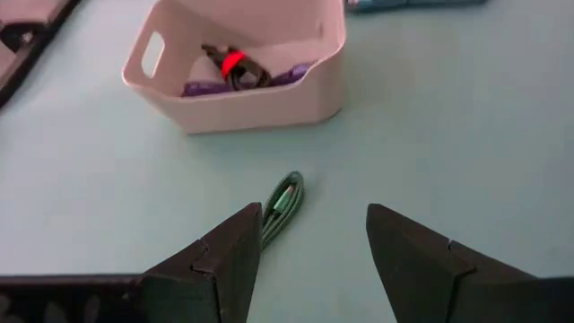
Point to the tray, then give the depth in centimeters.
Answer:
(242, 99), 26.7 centimeters

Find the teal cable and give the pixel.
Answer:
(412, 4)

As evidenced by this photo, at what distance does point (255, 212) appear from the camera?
9.7 cm

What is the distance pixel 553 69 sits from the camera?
0.301 metres

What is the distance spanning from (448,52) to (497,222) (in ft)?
0.678

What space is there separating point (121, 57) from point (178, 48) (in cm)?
18.4

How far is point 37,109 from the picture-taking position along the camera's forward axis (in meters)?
0.437

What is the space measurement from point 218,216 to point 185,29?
23.8 centimetres

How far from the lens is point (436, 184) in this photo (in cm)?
26.7

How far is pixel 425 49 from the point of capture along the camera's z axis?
13.71 inches

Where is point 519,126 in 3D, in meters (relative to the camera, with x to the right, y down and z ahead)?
(0.225, -0.037, 0.281)

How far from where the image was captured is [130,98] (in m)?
0.416

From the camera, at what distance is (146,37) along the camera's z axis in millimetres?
299

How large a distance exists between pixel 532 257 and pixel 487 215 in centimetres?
4.2

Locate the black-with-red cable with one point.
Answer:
(231, 65)

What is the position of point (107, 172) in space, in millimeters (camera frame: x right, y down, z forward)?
(-222, 10, 350)

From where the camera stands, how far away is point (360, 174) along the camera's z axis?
0.934 ft

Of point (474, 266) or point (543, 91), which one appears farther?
point (543, 91)

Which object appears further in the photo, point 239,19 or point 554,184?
point 239,19

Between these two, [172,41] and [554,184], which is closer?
[554,184]
